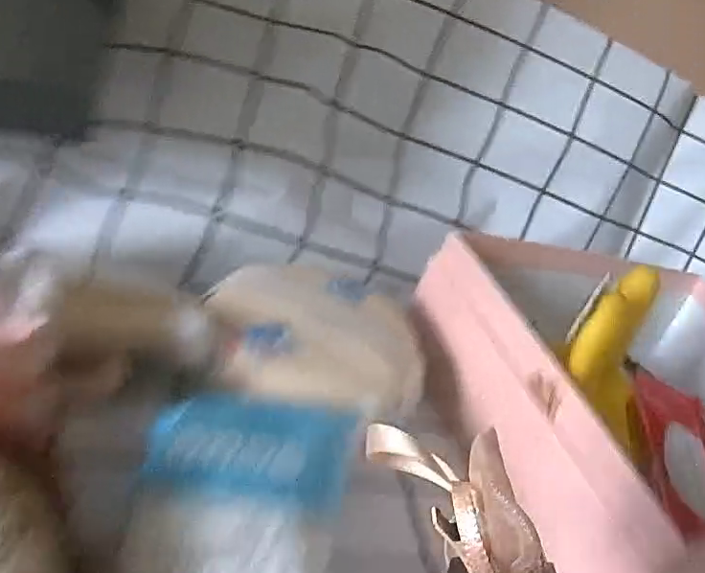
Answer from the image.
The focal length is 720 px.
Prompt: Find the distance between the red packet located at [687, 460] and the camera.
(A) 0.60 m (B) 0.16 m (C) 0.08 m (D) 0.31 m
Response: D

Prompt: Which sits closer to the camera, the pink box located at [591, 465] or point [456, 88], in this frame?
(A) point [456, 88] (B) the pink box located at [591, 465]
Response: B

Prompt: Determine the distance from the pink box located at [591, 465] to point [456, 88].
(A) 0.06 m (B) 0.12 m (C) 0.23 m (D) 0.03 m
Response: C

Prompt: Check whether the distance from the camera to the yellow plush located at [605, 340] exceeds 0.57 m.
(A) No (B) Yes
Response: A

